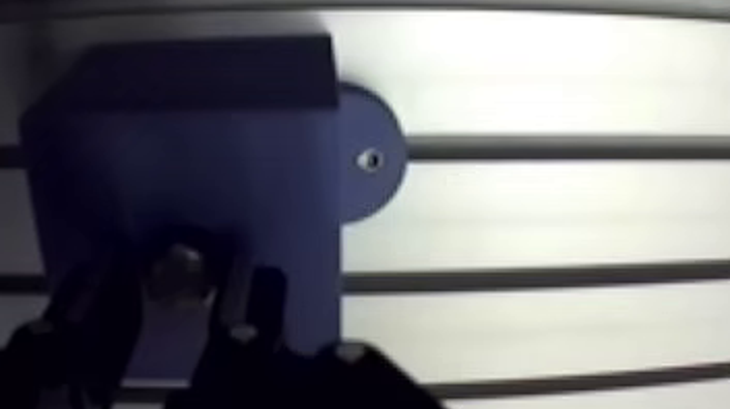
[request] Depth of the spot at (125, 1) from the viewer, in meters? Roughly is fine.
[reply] 0.23 meters, roughly.
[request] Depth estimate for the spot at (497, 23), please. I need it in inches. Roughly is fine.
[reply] Maybe 9 inches.
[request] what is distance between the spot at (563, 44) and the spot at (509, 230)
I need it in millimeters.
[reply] Best guess: 66 millimeters.
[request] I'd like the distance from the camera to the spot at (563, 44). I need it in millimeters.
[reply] That's 240 millimeters.
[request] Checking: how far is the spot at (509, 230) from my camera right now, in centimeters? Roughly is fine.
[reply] Estimated at 27 centimeters.
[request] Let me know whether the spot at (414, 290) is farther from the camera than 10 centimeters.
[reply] Yes
